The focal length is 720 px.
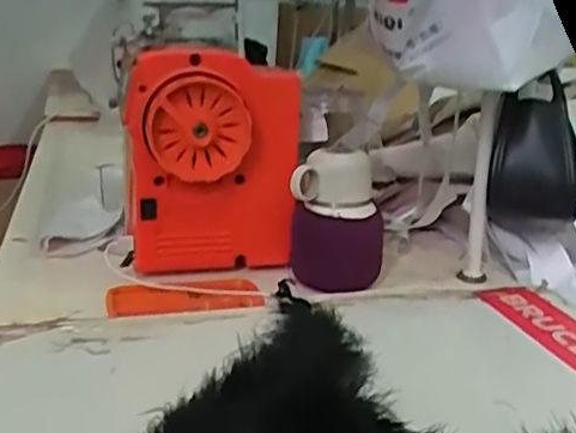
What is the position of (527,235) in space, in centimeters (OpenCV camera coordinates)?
(27.0, 2.2, 80.4)

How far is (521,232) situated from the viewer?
799mm

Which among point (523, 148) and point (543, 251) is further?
point (543, 251)

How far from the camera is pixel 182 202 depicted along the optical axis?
0.700m

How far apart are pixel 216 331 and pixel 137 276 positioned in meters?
0.194

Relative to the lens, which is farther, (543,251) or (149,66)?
(543,251)

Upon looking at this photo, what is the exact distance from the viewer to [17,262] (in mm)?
793

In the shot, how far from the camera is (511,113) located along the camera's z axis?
686 millimetres

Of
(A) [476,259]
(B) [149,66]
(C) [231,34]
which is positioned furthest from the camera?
(C) [231,34]

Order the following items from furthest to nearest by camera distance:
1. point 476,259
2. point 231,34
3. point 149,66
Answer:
point 231,34 → point 476,259 → point 149,66

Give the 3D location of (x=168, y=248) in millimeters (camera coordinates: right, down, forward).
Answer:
(-120, 32, 718)

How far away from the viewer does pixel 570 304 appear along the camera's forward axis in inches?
25.79

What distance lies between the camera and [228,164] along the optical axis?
696mm

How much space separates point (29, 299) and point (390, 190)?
1.666ft

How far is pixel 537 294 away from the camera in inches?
26.73

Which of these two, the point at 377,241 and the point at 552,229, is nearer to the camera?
the point at 377,241

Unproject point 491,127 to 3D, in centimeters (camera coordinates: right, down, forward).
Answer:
(19.9, -8.7, 69.9)

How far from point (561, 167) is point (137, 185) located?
0.412 meters

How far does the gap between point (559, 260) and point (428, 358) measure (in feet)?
1.062

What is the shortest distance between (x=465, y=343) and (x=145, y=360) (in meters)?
0.249

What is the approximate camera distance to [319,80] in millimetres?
1416

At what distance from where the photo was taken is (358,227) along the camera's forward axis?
70.2cm

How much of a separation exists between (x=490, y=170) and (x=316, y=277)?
0.201m
